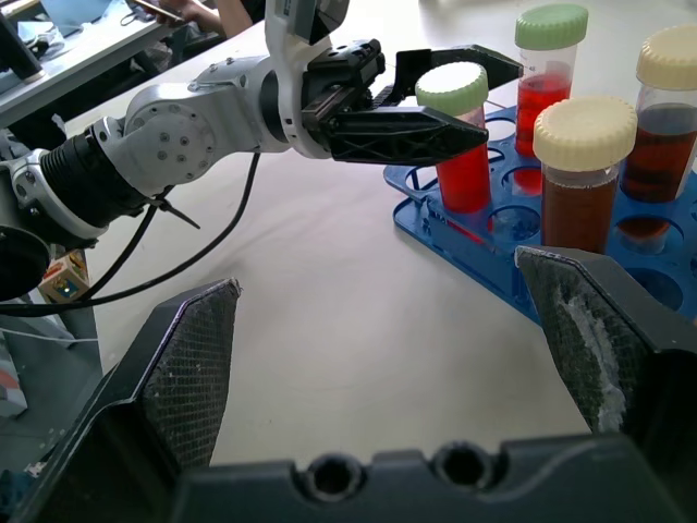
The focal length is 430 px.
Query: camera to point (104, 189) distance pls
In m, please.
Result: 0.263m
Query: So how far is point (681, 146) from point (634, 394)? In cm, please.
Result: 18.2cm
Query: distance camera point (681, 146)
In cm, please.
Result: 19.0cm
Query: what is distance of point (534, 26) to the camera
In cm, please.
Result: 21.2cm
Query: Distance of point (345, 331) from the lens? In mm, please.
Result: 263mm
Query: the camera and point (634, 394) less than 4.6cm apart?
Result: Nope
